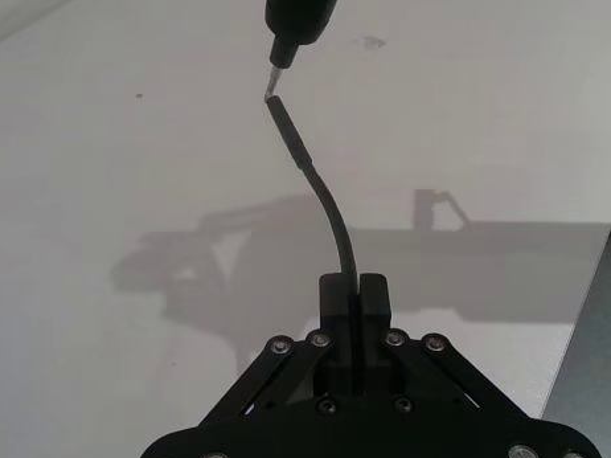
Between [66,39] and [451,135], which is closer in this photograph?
[451,135]

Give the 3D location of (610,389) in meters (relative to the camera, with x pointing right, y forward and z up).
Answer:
(0.612, 0.990, -0.322)

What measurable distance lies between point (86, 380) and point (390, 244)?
185 millimetres

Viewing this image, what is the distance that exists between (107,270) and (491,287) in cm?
22.6

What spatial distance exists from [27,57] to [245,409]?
19.15 inches

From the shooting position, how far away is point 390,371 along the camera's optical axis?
0.143m

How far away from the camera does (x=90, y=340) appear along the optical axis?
0.965 feet

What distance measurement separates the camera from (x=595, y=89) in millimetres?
382

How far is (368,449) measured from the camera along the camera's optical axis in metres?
0.103

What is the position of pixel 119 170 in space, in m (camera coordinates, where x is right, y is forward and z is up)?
(-0.131, 0.379, 0.041)

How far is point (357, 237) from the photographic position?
31.5 centimetres

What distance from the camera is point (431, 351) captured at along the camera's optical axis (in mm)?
144

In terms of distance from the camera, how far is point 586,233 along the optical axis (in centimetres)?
29.5

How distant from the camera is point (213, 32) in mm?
490

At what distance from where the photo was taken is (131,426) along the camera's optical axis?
26.0cm

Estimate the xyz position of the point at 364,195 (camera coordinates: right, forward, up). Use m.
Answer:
(0.039, 0.338, 0.022)

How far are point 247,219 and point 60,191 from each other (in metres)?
0.140

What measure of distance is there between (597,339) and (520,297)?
958mm

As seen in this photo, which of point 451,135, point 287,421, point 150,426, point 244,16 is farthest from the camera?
point 244,16

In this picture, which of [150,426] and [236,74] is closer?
[150,426]

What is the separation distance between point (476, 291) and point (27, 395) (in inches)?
9.79

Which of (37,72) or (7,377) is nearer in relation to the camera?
(7,377)

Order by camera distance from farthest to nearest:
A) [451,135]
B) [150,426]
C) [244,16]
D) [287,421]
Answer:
[244,16], [451,135], [150,426], [287,421]
